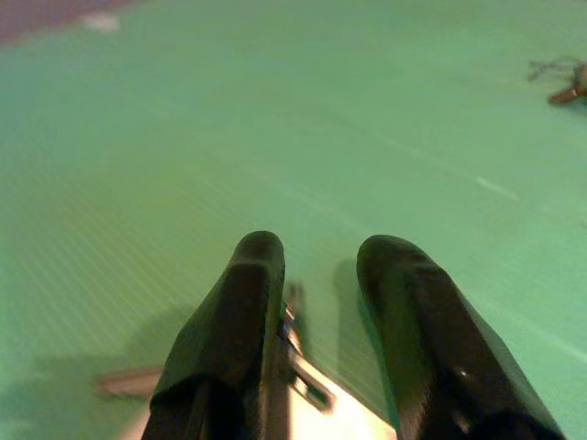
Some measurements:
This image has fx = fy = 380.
Tell me the distance from the viewpoint to point (234, 220).
Approximately 0.149 m.
Could you estimate how much farther point (240, 126) is from the camera than point (67, 252)?
Approximately 0.049 m.
i need the depth for point (27, 205)
Approximately 0.166 m.
What's the length of the vector from point (234, 220) to point (348, 341)?
Approximately 0.068 m.
